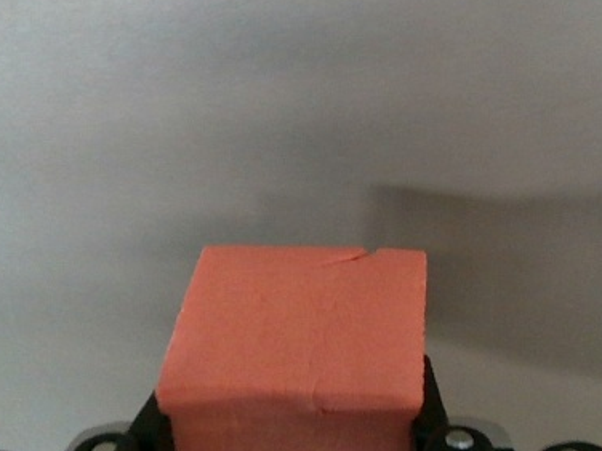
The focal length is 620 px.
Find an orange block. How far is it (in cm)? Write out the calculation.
Position in the image: (290, 391)
Edge pixels: (157, 393), (421, 397)
Span in the image = √((421 − 157)² + (397 − 393)²) = 264 px
Physical span ≈ 5.7 cm
Depth = focal length × physical span / span in the image = 620 × 5.7 / 264 = 13.4 cm
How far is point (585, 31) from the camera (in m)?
0.181
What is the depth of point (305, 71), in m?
0.219
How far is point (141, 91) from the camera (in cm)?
25.0
